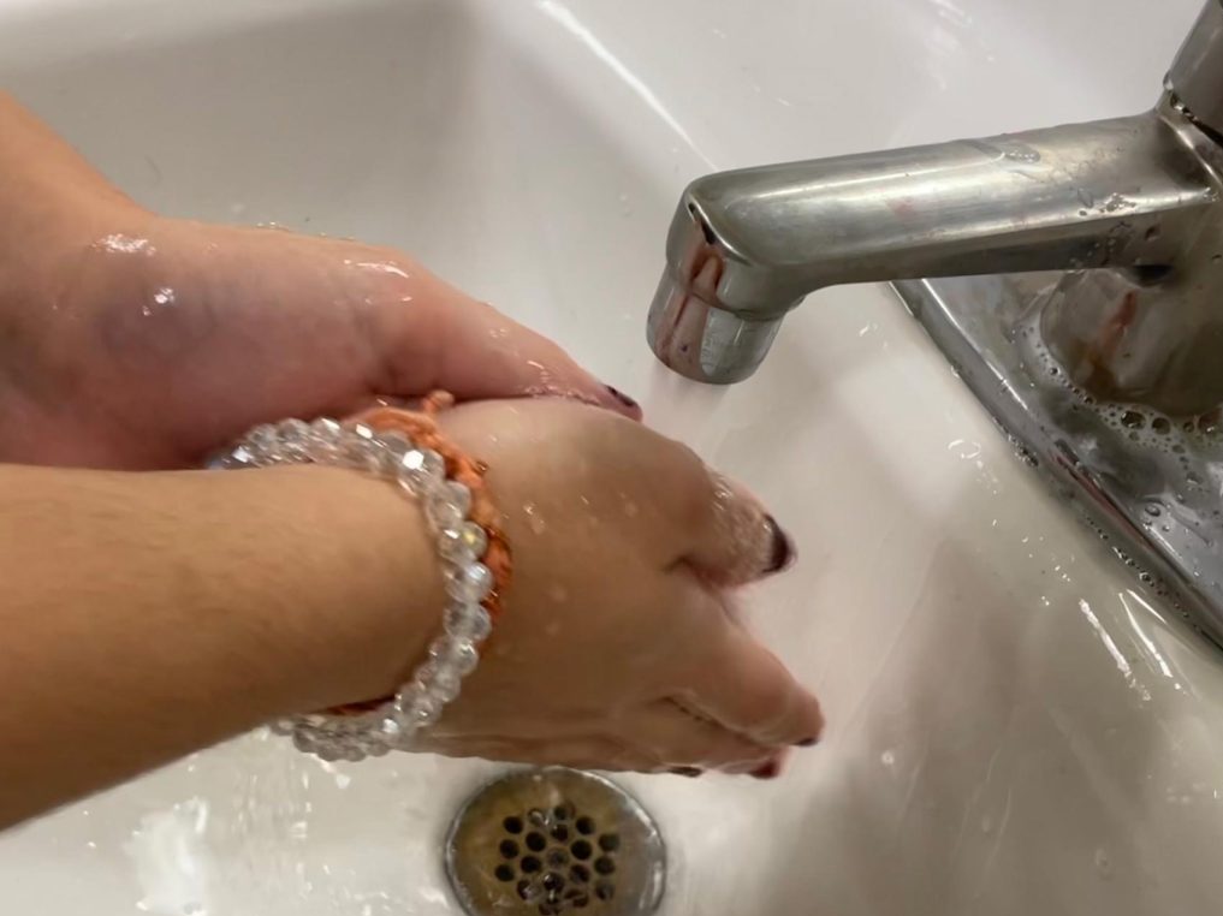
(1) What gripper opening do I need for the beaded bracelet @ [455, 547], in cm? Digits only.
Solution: 6.2
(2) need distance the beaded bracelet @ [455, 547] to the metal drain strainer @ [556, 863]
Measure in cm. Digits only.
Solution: 14.1
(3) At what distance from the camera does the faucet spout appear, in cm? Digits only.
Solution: 34.8
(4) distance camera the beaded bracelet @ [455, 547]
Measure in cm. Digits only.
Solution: 37.2
